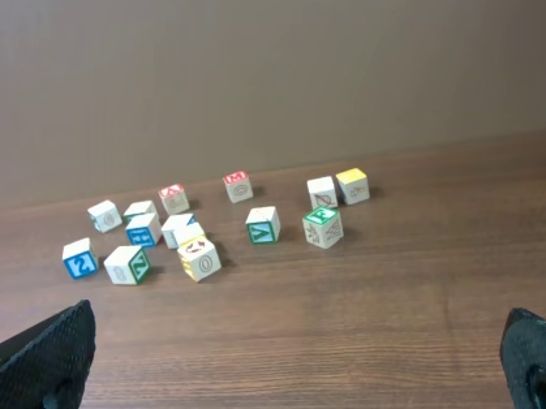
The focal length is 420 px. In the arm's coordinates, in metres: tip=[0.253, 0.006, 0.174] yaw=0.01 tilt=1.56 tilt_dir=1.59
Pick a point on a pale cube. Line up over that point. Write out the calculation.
Pale cube: at (200, 254)
Going straight down, the gripper lands: below the picture
Error right in the picture ≈ -0.132 m
Error up in the picture ≈ 0.274 m
Picture right, in the arm's axes = (cos(yaw), sin(yaw)) = (cos(0.01), sin(0.01)) = (1.000, 0.010)
Picture up, in the arm's axes = (-sin(yaw), cos(yaw)) = (-0.010, 1.000)
Move = error right × picture right + error up × picture up = -0.132 × (1.000, 0.010) + 0.274 × (-0.010, 1.000) = (-0.135, 0.273) m
Goal = tip + move = (0.253, 0.006) + (-0.135, 0.273) = (0.118, 0.279) m
Length of the move = √((-0.135)² + 0.273²) = 0.305 m
Lined up before moving (within 0.02 m)? 0.305 ≥ 0.02, so no
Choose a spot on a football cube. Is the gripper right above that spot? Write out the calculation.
Football cube: at (263, 219)
Going straight down, the gripper lands: below the picture
Error right in the picture ≈ -0.072 m
Error up in the picture ≈ 0.326 m
Picture right, in the arm's axes = (cos(yaw), sin(yaw)) = (cos(0.01), sin(0.01)) = (1.000, 0.010)
Picture up, in the arm's axes = (-sin(yaw), cos(yaw)) = (-0.010, 1.000)
Move = error right × picture right + error up × picture up = -0.072 × (1.000, 0.010) + 0.326 × (-0.010, 1.000) = (-0.075, 0.325) m
Goal = tip + move = (0.253, 0.006) + (-0.075, 0.325) = (0.178, 0.331) m
Length of the move = √((-0.075)² + 0.325²) = 0.334 m
Lined up (within 0.02 m)? 0.334 ≥ 0.02, so no
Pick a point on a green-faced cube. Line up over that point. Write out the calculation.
Green-faced cube: at (321, 222)
Going straight down, the gripper lands: below the picture
Error right in the picture ≈ -0.009 m
Error up in the picture ≈ 0.300 m
Picture right, in the arm's axes = (cos(yaw), sin(yaw)) = (cos(0.01), sin(0.01)) = (1.000, 0.010)
Picture up, in the arm's axes = (-sin(yaw), cos(yaw)) = (-0.010, 1.000)
Move = error right × picture right + error up × picture up = -0.009 × (1.000, 0.010) + 0.300 × (-0.010, 1.000) = (-0.012, 0.300) m
Goal = tip + move = (0.253, 0.006) + (-0.012, 0.300) = (0.241, 0.306) m
Length of the move = √((-0.012)² + 0.300²) = 0.300 m
Lined up before moving (within 0.02 m)? 0.300 ≥ 0.02, so no
